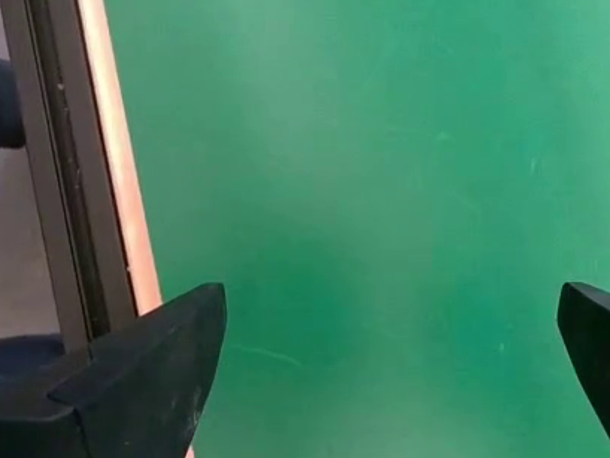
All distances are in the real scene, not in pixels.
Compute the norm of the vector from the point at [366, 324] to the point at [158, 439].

My estimate is 2.8 in.

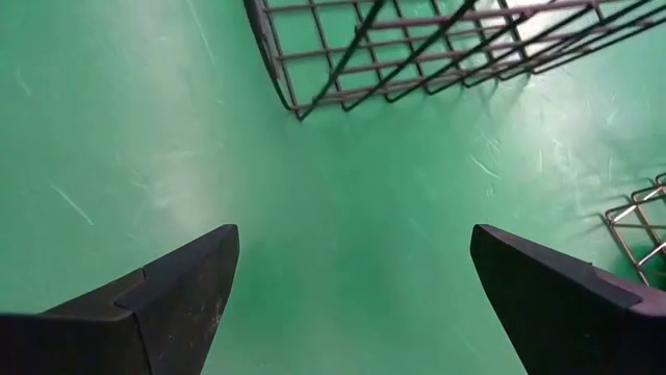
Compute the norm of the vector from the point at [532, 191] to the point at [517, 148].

My estimate is 1.1 in.

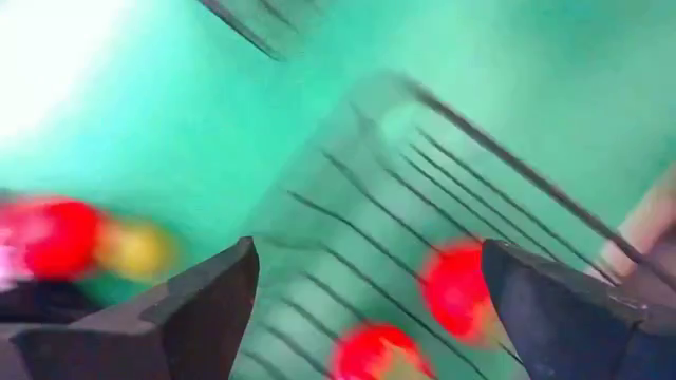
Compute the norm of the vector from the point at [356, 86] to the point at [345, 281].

My estimate is 6.7 in.

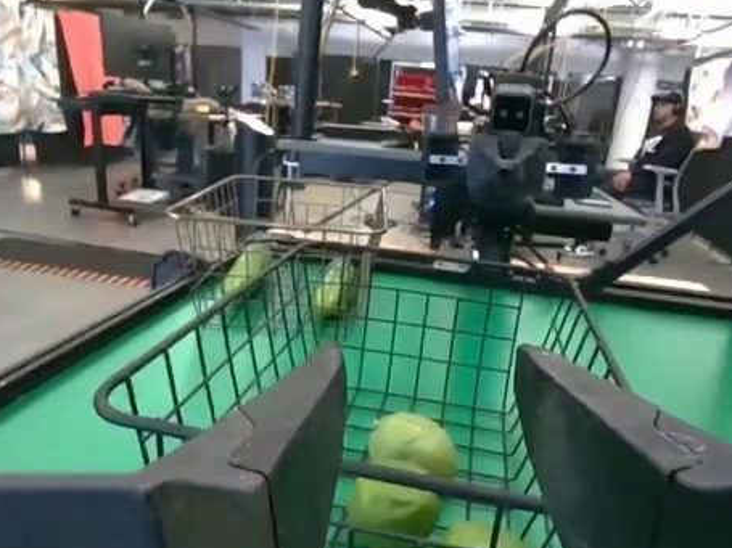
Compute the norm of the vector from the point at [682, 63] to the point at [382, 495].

My estimate is 179.5 in.

